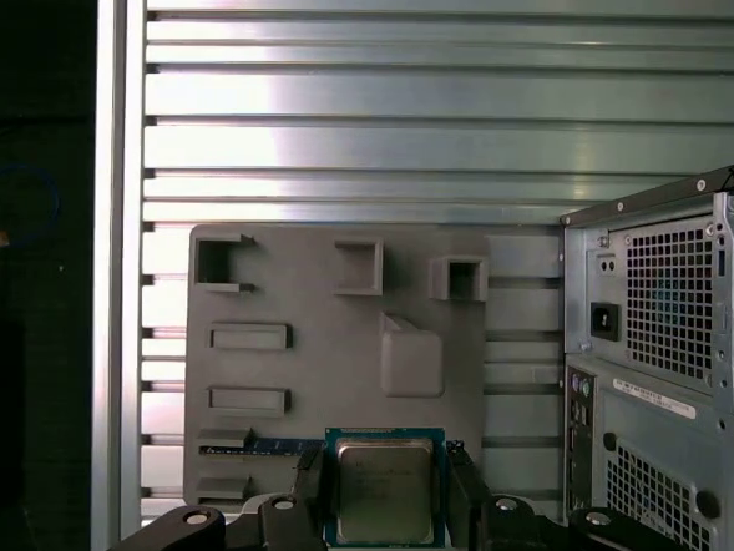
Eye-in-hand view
additional distance the grey block seen at (320, 368) beyond point (692, 261) (millimeters) ... 109
point (481, 39)-point (519, 534) closer to camera ... point (519, 534)
camera range to point (181, 483) (millimeters) ... 363
lens-to-point (11, 130) distance (millimeters) ... 1187
camera depth of point (151, 387) (millimeters) ... 366
lens-to-point (190, 495) distance (millimeters) ... 355
spatial distance the grey block seen at (320, 368) to point (481, 39) (millimeters) ... 274
